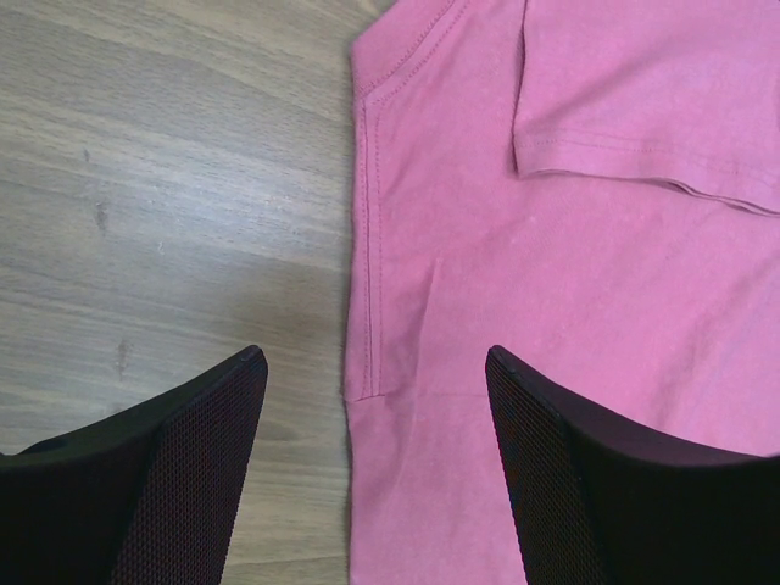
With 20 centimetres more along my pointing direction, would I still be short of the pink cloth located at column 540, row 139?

Nope.

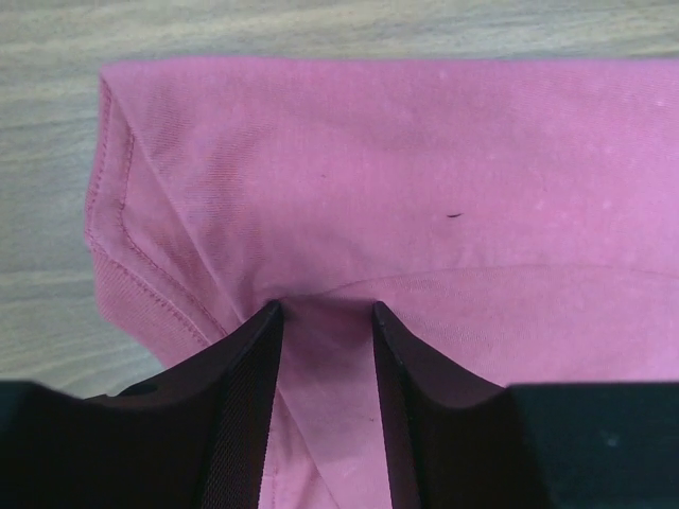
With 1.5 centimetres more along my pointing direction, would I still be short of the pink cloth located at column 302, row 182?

Yep.

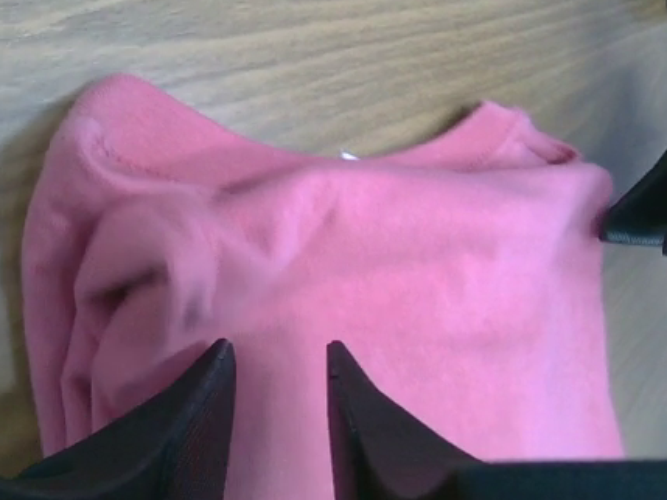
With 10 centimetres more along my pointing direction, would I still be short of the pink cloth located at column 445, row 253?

Nope.

